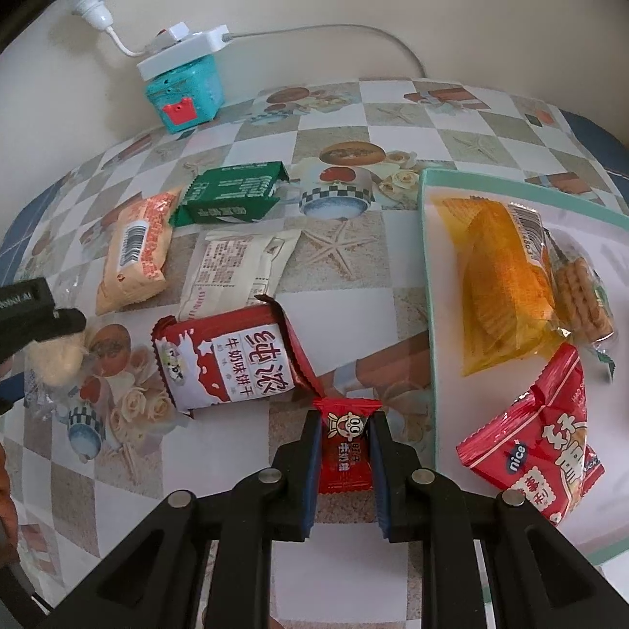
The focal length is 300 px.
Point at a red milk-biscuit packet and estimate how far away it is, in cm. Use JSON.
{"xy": [241, 354], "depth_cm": 12.1}
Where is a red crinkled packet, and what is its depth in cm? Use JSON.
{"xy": [346, 470], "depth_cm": 11.6}
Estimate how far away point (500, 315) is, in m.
0.12
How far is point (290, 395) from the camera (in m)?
0.15
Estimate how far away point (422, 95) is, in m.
0.25
